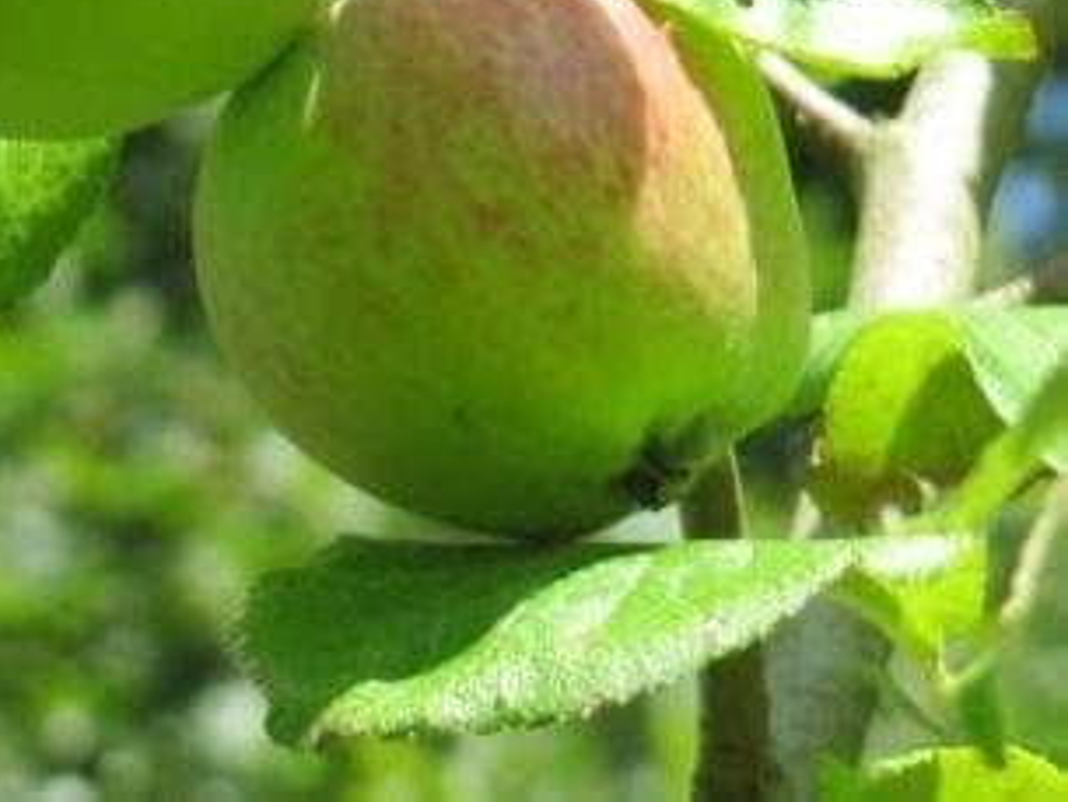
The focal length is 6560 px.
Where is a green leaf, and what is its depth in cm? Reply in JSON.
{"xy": [523, 625], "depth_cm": 63.9}
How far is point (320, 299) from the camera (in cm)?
65.4
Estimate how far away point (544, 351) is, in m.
0.650
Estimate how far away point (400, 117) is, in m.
0.655
